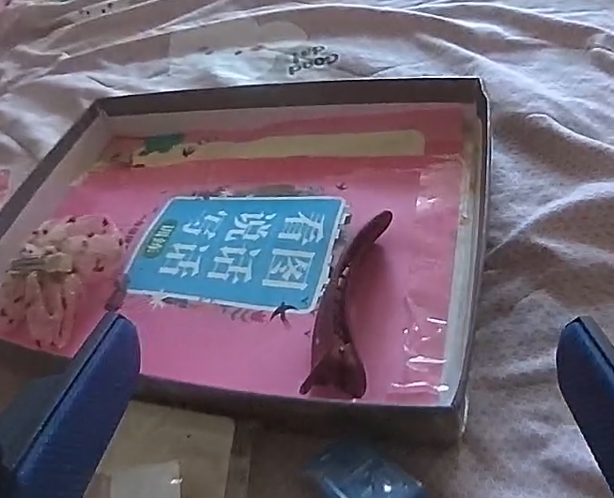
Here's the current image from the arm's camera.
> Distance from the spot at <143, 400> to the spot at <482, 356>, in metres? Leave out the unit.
0.15
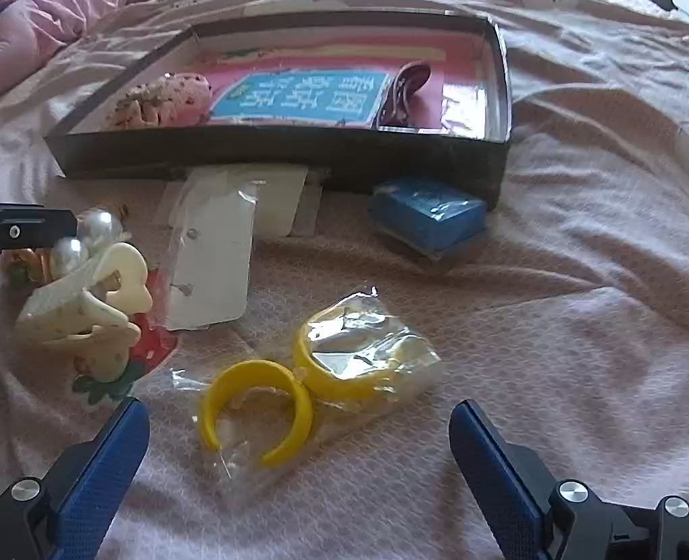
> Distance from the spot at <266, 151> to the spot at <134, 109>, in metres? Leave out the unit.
0.13
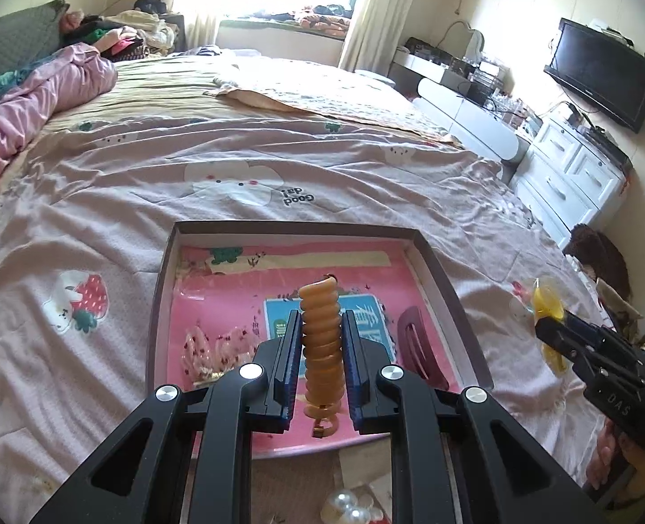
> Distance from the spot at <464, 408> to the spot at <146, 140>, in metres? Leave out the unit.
0.54
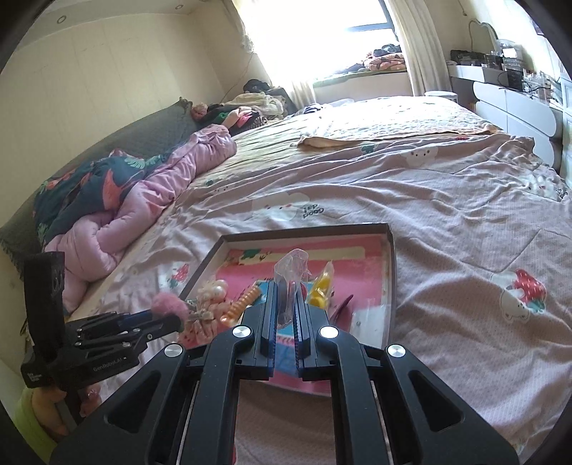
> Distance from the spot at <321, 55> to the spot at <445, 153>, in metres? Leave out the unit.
2.59
